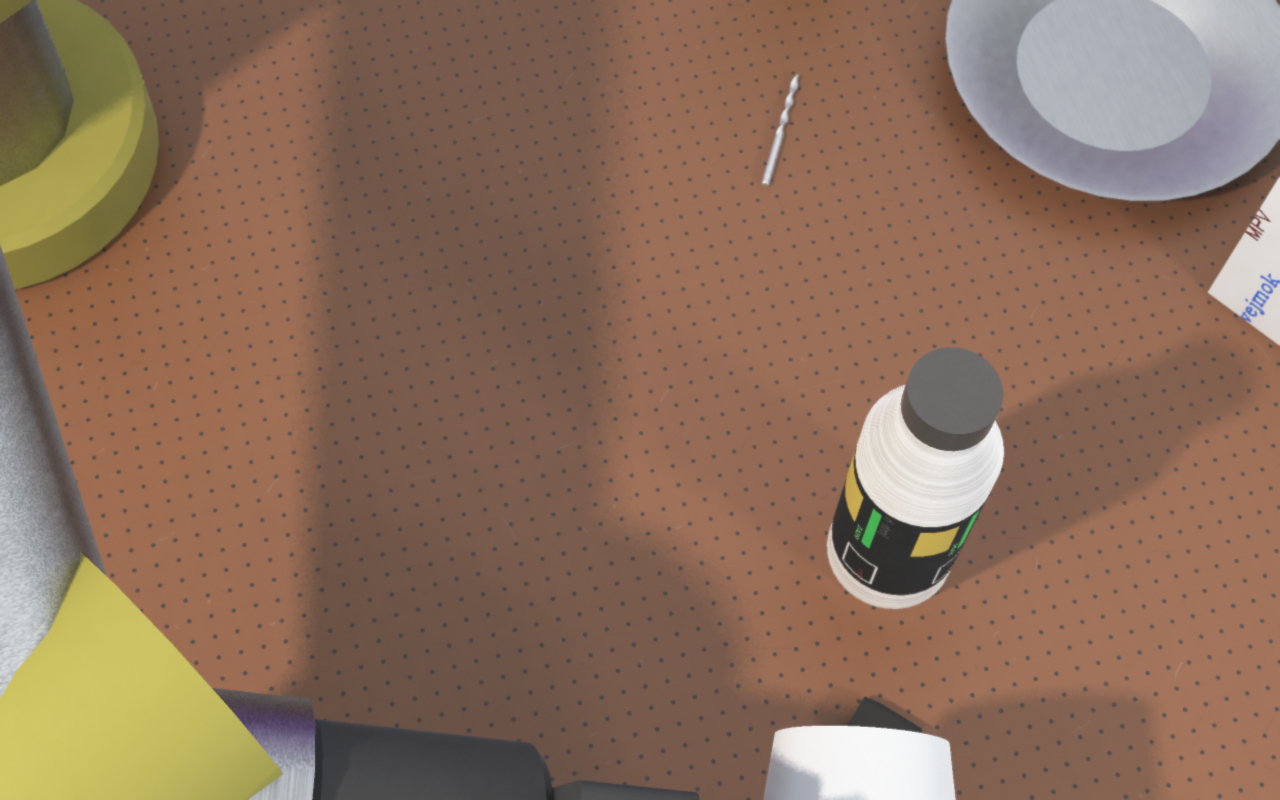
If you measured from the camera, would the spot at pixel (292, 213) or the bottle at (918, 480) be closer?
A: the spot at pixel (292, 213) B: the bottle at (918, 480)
B
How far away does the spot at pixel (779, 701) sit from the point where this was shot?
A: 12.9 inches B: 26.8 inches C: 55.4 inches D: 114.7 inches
B
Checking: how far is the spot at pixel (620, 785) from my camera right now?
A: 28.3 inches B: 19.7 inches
B
